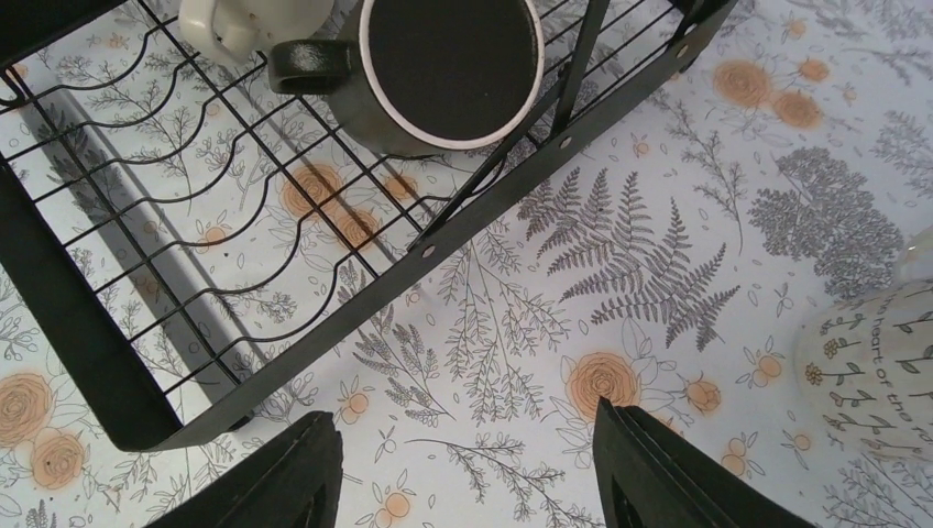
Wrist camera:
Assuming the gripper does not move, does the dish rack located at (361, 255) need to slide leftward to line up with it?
No
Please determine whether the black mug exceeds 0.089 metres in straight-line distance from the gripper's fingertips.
Yes
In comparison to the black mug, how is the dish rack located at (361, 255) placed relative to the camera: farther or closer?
farther
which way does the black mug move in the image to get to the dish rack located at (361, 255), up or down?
down
